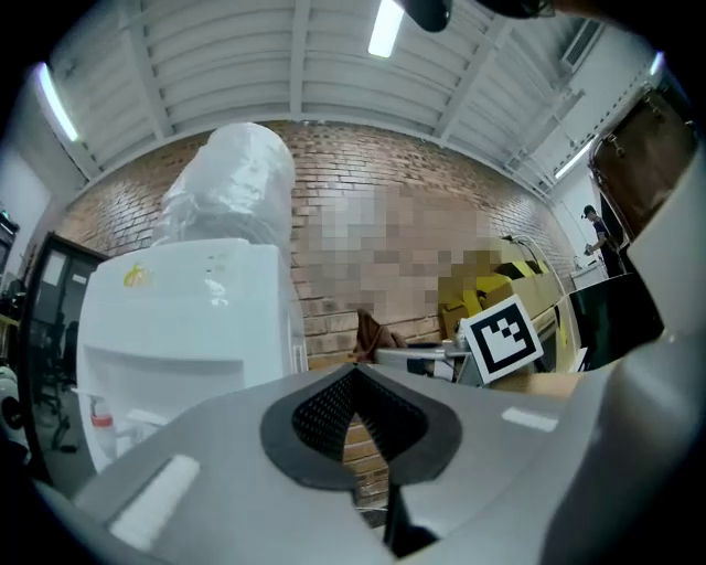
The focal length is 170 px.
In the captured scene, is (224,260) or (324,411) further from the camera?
(224,260)

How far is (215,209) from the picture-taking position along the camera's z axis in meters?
0.187

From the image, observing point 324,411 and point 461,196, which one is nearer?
point 324,411

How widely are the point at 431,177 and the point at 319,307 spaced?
3.912 ft

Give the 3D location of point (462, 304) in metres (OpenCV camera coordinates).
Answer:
(0.355, 0.072, 0.471)

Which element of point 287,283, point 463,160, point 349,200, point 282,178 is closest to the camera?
point 287,283

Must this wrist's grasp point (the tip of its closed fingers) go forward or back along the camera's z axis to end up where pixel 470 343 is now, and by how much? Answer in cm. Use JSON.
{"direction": "forward", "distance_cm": 2.2}

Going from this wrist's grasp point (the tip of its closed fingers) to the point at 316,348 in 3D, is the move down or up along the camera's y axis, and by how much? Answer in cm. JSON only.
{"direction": "down", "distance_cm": 15.5}

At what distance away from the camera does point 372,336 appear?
0.225 meters

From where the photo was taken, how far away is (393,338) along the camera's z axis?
0.225 m

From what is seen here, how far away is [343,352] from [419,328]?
0.293 meters

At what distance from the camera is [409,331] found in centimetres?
56.9

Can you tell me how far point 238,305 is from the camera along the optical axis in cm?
11.1

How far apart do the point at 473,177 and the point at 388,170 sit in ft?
3.505

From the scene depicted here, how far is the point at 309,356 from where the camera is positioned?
47.8 cm

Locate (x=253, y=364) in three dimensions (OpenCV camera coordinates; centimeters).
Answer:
(-6.9, 5.8, 10.0)

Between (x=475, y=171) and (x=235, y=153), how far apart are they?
7.040 ft

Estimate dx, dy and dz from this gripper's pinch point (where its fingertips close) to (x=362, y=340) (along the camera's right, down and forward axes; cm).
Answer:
(0.7, 3.0, 11.6)

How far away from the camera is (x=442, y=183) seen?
1.024 metres

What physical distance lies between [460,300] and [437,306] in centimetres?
15.1

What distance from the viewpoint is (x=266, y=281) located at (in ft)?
0.408

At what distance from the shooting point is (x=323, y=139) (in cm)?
95.7

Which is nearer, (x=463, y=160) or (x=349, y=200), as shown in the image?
(x=349, y=200)

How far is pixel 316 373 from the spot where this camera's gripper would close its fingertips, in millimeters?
34

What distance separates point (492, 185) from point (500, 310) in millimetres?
2113

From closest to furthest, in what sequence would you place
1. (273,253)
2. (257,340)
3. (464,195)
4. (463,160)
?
1. (257,340)
2. (273,253)
3. (464,195)
4. (463,160)

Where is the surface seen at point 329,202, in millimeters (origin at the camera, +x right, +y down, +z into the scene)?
(-103, -367, 724)
